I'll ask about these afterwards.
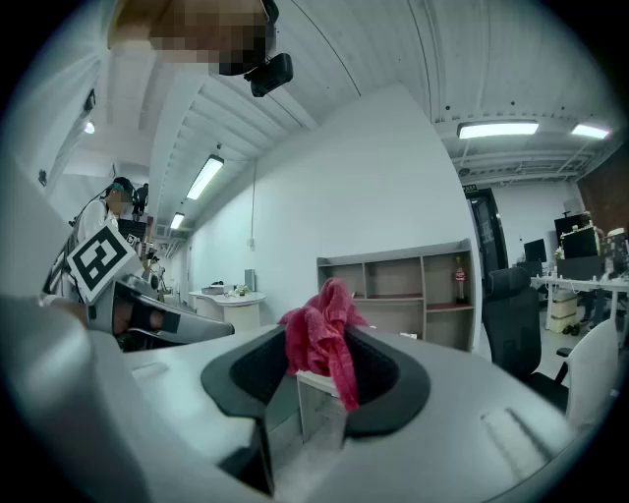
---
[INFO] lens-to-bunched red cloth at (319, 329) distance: 3.1 inches
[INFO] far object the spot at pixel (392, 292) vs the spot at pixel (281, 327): The spot at pixel (392, 292)
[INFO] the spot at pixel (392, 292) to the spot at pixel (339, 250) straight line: 17.9 inches
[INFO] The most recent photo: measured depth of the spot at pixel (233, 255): 75.8 inches
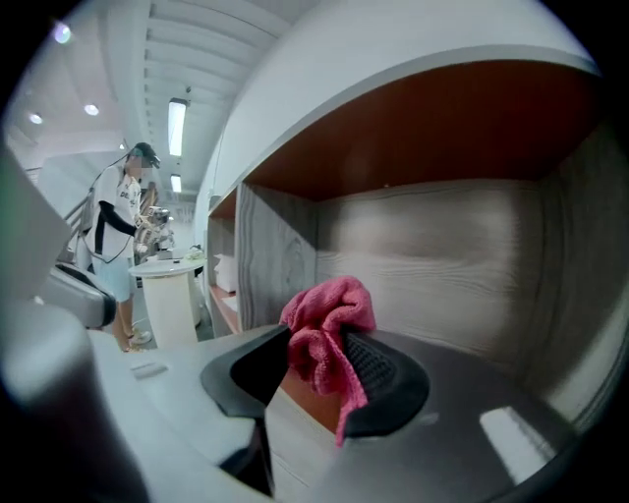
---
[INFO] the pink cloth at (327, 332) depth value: 3.3 inches
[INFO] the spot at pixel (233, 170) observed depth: 26.7 inches
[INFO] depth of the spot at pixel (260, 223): 7.1 inches
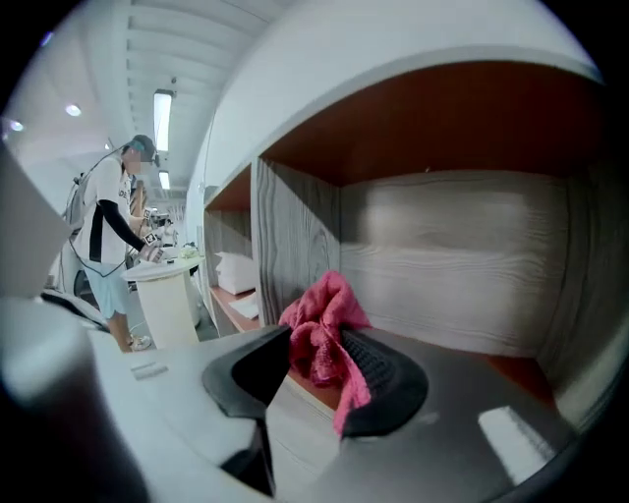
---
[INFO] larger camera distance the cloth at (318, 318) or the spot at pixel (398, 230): The spot at pixel (398, 230)
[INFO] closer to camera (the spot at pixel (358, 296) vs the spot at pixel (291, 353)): The spot at pixel (291, 353)
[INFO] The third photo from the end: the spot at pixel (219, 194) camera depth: 102.5 inches
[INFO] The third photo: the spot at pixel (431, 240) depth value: 5.6 inches
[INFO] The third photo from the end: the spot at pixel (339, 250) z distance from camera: 41.5 inches
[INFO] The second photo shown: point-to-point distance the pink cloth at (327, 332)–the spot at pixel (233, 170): 34.6 inches
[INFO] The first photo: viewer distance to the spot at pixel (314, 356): 3.1 inches
